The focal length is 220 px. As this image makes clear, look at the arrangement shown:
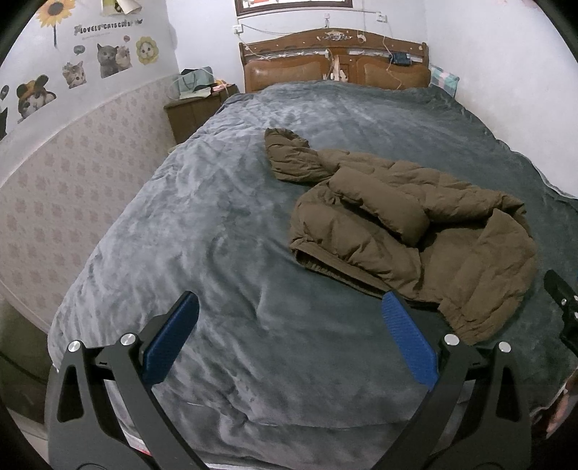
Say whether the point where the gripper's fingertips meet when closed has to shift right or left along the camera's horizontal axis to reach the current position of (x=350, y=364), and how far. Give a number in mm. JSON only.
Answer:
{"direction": "right", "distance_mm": 84}

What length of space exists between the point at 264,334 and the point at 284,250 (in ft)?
0.568

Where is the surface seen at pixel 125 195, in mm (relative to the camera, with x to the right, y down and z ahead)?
(-1279, -292, 1343)

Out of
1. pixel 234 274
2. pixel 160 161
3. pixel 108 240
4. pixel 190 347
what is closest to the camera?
pixel 190 347

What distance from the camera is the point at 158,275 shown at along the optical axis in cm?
41.3

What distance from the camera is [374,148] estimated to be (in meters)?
0.749

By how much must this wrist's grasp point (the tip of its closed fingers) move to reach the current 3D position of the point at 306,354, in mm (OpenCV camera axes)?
(21, 139, 153)

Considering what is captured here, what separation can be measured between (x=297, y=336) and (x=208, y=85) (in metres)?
2.259

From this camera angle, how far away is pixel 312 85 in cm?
149.2

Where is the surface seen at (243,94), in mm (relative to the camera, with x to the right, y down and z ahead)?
(-425, -1231, 1658)

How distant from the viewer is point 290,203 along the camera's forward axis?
0.533m

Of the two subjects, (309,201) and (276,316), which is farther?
(309,201)

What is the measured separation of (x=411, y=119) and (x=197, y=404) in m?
1.434

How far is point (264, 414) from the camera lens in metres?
0.223

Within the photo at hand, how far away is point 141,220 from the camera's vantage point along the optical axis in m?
0.568

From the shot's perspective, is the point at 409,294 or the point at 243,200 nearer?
the point at 409,294

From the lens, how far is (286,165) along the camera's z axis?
62.7 centimetres

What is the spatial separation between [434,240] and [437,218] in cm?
4.3

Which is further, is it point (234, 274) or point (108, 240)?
point (108, 240)

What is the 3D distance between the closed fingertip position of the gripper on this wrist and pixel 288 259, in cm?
28.5

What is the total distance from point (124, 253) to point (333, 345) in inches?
22.27

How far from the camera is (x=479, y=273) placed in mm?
253

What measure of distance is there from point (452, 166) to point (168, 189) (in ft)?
3.371

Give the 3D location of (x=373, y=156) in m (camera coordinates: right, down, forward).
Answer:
(0.209, -0.194, 0.515)

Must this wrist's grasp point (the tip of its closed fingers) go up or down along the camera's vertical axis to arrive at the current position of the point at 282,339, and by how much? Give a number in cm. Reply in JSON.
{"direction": "down", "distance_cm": 12.4}

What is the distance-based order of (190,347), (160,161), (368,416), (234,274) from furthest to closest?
(160,161)
(234,274)
(190,347)
(368,416)

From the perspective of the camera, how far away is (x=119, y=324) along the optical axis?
0.339 meters
